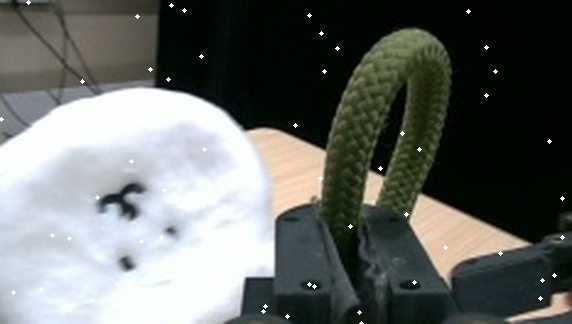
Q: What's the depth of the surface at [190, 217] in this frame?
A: ~26.6 cm.
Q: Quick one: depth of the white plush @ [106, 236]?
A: ~24.1 cm.
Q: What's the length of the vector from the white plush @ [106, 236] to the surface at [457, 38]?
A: ~102.3 cm.
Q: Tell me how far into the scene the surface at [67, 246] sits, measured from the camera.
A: ~22.8 cm.
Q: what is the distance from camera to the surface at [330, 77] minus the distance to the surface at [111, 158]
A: ~110.7 cm.
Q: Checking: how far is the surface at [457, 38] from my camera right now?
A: ~112.0 cm.
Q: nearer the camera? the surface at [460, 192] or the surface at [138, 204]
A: The surface at [138, 204].
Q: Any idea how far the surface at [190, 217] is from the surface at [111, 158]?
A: ~4.9 cm.
